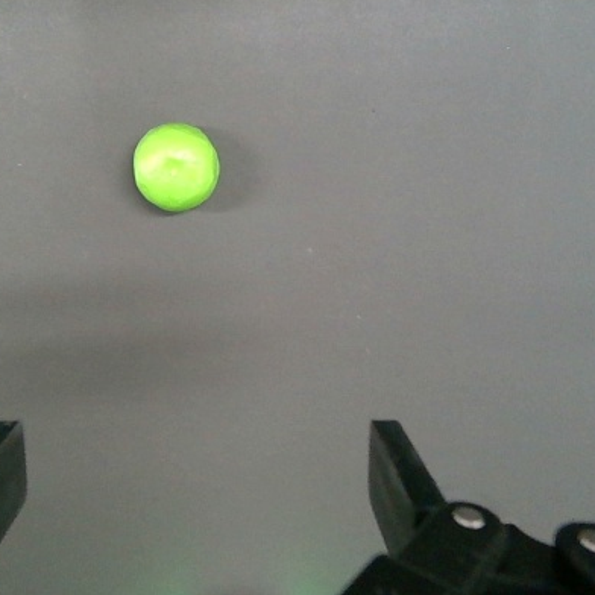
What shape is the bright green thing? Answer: It is round, like a slightly faceted ball.
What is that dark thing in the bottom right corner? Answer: It is part of a black gripper, with shiny metal screws in it.
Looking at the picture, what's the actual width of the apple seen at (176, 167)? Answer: 0.073 m
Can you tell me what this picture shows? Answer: A small, bright green, round object sits on a plain grey surface, with the dark jaws of a gripper showing at the lower edges of the picture.
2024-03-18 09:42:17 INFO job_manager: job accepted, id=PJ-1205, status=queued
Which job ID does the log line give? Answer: The job ID is PJ-1205.
